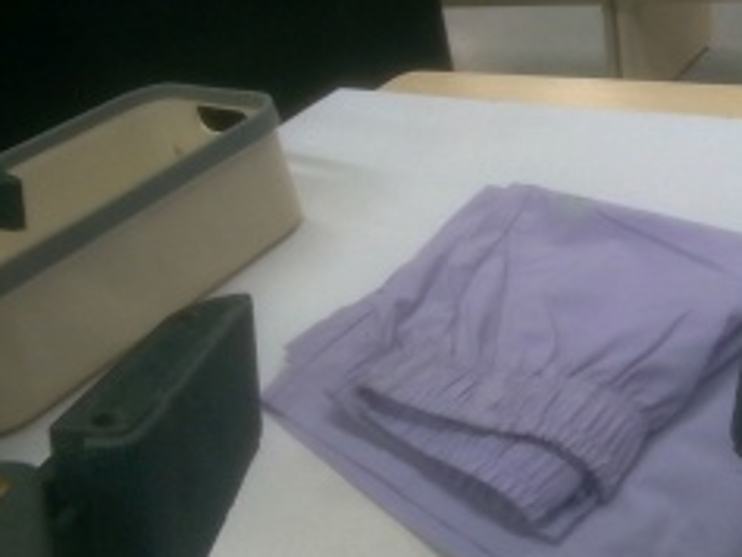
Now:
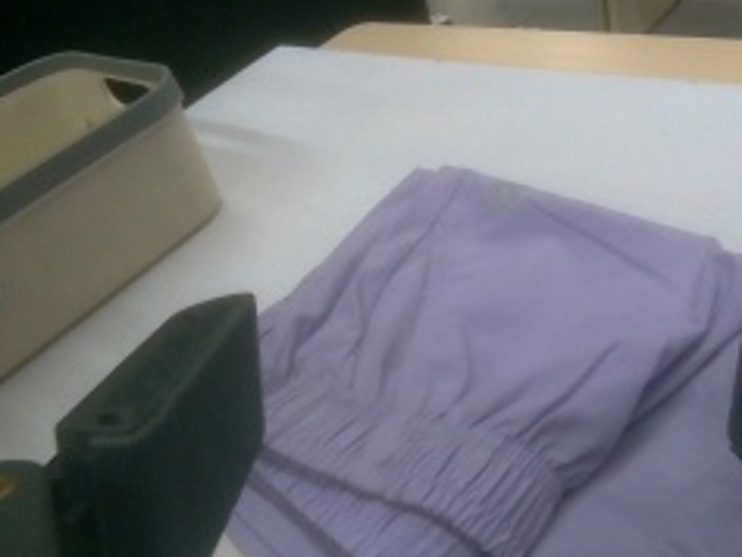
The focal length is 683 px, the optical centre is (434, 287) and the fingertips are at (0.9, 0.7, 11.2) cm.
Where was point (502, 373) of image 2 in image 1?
[587, 339]
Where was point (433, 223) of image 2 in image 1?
[507, 229]
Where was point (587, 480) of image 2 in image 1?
[667, 423]
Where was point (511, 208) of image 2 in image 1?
[578, 215]
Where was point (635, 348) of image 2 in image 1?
[704, 315]
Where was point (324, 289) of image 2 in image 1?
[417, 279]
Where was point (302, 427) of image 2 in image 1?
[415, 382]
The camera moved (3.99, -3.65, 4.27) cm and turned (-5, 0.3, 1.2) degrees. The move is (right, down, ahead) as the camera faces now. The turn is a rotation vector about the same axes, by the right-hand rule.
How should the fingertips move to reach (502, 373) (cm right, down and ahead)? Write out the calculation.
Same point in image 1: (587, 339)
Lens distortion: small
With the camera's turn undone = (587, 339) rotated by (5, -0.3, -1.2) degrees = (583, 276)
Parallax in y = 276 - 373 = -97 px
Pixels from centre = 276 - 287 = -11 px
Depth = (focal length * move down - pixels from centre * move ahead) / parallax = (683 * (-3.65) - (-11) * 4.27) / (-97) = (-2492.95 - (-46.97)) / (-97) = -2445.98 / (-97) = 25.2 cm
Right of the camera = (x - centre x) * depth / focal length = (502 - 434) * 25.2 / 683 = 2.5 cm
Down from the camera = (y - centre y) * depth / focal length = (373 - 287) * 25.2 / 683 = 3.2 cm
Offset = (right, down, depth) - fingertips = (2.5, 3.2, 25.2) - (0.9, 0.7, 11.2) = (1.6, 2.5, 14.0) cm
Would the fingertips close on that exact spot? no
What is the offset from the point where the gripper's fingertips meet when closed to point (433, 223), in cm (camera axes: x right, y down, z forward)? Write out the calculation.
Same point in image 1: (507, 229)
Lens distortion: small
With the camera's turn undone = (507, 229) rotated by (5, -0.3, -1.2) degrees = (502, 167)
Parallax in x = 502 - 433 = 69 px
Pixels from centre = 502 - 434 = 68 px
Depth = (focal length * move right - pixels from centre * move ahead) / parallax = (683 * 3.99 - 68 * 4.27) / 69 = (2725.17 - 290.36) / 69 = 2434.81 / 69 = 35.3 cm
Right of the camera = (x - centre x) * depth / focal length = (433 - 434) * 35.3 / 683 = -0.1 cm
Down from the camera = (y - centre y) * depth / focal length = (223 - 287) * 35.3 / 683 = -3.3 cm
Offset = (right, down, depth) - fingertips = (-0.1, -3.3, 35.3) - (0.9, 0.7, 11.2) = (-1.0, -4.0, 24.1) cm
Would the fingertips close on that exact spot? no
